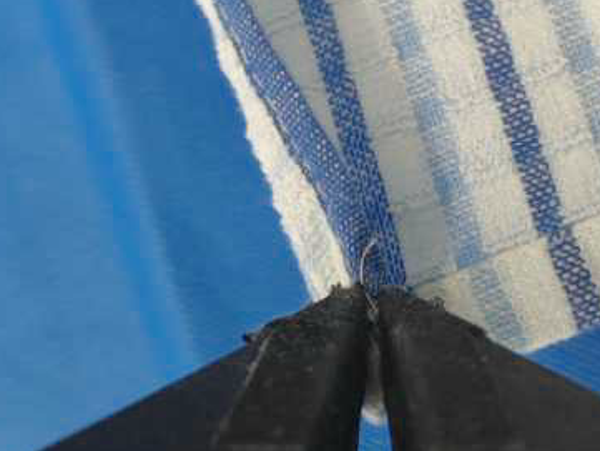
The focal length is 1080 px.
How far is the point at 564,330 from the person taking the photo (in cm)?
18.3

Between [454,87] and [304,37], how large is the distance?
2.8 centimetres

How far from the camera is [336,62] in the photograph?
0.623 ft

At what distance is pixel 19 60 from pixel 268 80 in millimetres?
57

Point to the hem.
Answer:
(321, 177)

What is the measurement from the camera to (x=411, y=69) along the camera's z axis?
0.188 metres

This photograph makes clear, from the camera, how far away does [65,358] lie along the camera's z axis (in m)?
0.212

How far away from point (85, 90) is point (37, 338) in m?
0.049

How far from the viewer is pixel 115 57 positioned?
0.206m

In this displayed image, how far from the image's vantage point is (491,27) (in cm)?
18.6

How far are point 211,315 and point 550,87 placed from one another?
0.073m

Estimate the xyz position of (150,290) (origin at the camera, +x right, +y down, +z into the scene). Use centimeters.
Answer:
(-2.8, 1.2, 20.4)

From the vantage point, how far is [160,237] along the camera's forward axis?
203mm

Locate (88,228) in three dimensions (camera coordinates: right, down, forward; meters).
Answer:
(-0.040, 0.001, 0.211)

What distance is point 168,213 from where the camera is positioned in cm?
20.3
